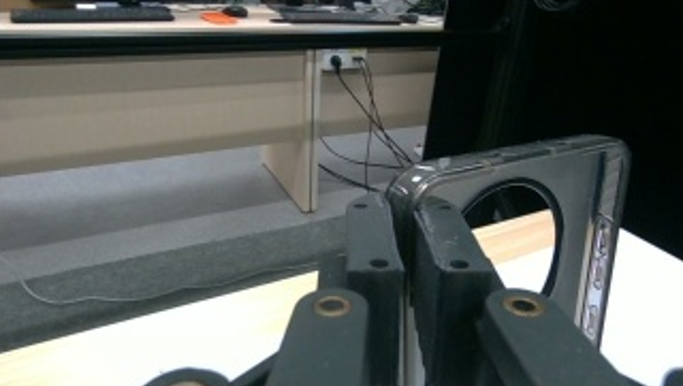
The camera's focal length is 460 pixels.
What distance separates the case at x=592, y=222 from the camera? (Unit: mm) 162 millimetres
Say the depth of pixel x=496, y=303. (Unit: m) 0.072 metres
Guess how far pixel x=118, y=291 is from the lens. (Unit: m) 1.497 metres
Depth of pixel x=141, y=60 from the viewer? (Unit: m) 1.443 metres
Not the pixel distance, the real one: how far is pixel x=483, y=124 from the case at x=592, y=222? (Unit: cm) 143.6 centimetres
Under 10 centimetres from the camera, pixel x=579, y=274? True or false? False
